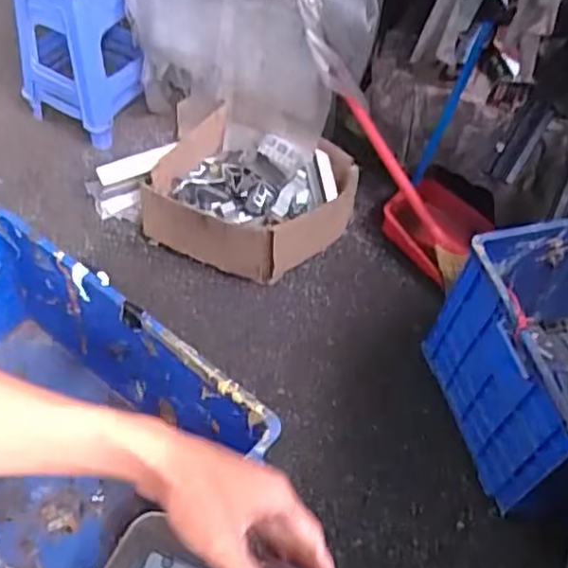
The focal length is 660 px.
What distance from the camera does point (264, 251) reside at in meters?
1.848

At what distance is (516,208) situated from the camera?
6.457 feet

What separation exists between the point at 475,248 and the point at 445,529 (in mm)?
643

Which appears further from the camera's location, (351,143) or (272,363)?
(351,143)

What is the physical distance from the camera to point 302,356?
182.3 cm

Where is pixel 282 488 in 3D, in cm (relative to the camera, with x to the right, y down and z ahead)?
(-0.2, 14.5, 47.7)

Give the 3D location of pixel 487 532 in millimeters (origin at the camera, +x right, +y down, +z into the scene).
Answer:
(449, 552, 1522)

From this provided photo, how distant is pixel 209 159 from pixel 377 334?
2.490 feet

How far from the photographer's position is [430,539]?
60.39 inches

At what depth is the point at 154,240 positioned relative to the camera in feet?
6.405

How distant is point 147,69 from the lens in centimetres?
218.2

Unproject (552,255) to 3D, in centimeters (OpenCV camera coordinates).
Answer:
(64.4, -7.2, 163.1)

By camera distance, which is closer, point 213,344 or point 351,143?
point 213,344

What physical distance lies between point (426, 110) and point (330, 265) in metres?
0.575

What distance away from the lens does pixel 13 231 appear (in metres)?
1.392

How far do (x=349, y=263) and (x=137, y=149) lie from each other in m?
0.775

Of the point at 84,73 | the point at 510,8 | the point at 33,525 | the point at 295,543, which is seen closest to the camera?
the point at 295,543

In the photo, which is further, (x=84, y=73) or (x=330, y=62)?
(x=84, y=73)

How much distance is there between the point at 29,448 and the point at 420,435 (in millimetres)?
1384

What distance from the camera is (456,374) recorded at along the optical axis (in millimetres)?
1621

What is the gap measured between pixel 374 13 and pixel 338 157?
1.383 feet

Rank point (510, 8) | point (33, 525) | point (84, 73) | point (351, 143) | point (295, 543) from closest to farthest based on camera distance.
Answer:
point (295, 543)
point (33, 525)
point (510, 8)
point (84, 73)
point (351, 143)

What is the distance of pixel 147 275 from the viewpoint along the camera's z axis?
1954 millimetres
